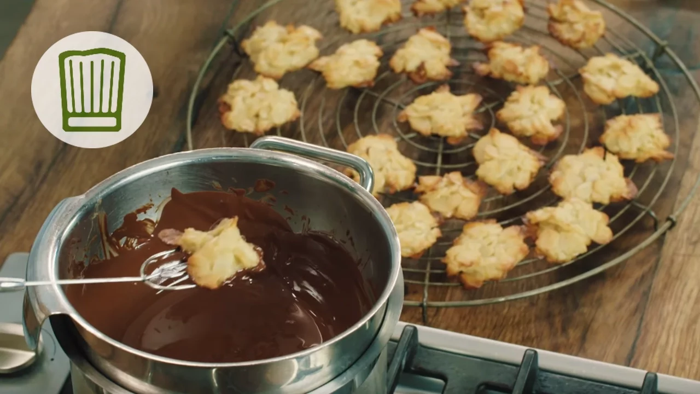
The range from the camera to the cookie on fork near x=215, y=253 is 24.8 inches.
In this image, the depth of the spot at pixel x=222, y=287 is roughly 25.2 inches.
A string stretched from the cookie on fork near x=215, y=253 to the stainless steel pot near x=205, y=173 would measure 1.9 inches.
The z-distance from the camera to the pot rim near x=225, y=156 is 25.3 inches.
In the comparison between the spot at pixel x=637, y=255 and the stainless steel pot near x=205, y=173, the closer to the camera is the stainless steel pot near x=205, y=173.
Out of the pot handle near x=45, y=271 and the spot at pixel x=437, y=299, closest to the camera is the pot handle near x=45, y=271.
